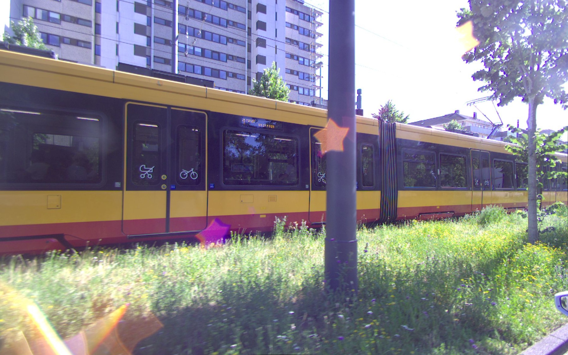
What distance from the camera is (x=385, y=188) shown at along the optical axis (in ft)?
29.0

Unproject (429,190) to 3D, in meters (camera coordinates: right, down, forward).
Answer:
(4.97, 0.37, 10.09)

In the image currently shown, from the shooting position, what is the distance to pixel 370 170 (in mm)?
8687

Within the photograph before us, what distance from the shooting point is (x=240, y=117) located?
6479 mm

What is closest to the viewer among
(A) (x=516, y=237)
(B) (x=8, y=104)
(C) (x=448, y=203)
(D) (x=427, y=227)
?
(B) (x=8, y=104)

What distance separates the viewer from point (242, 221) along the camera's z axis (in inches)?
253

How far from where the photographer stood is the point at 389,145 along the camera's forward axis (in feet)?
29.9

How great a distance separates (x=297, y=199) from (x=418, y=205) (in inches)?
192

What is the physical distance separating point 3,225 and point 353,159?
5241 millimetres

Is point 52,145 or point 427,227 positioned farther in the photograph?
point 427,227

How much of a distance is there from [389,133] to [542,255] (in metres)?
5.16

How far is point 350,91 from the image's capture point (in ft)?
10.3

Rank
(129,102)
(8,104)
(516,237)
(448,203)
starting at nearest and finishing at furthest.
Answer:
(8,104) < (129,102) < (516,237) < (448,203)

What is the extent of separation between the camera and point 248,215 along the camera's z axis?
21.4ft

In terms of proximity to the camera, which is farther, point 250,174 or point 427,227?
point 427,227

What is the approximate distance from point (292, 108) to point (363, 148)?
259 centimetres

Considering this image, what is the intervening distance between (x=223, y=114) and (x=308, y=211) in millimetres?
3074

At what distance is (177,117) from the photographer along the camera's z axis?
561 centimetres

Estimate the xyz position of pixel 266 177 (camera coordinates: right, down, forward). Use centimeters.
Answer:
(-47, -6, 682)

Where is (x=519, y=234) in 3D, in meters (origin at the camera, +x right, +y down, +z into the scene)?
(5.43, 1.23, 6.79)

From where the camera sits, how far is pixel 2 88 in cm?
445

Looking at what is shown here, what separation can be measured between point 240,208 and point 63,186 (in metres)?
3.16

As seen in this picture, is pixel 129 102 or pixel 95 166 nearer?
pixel 95 166
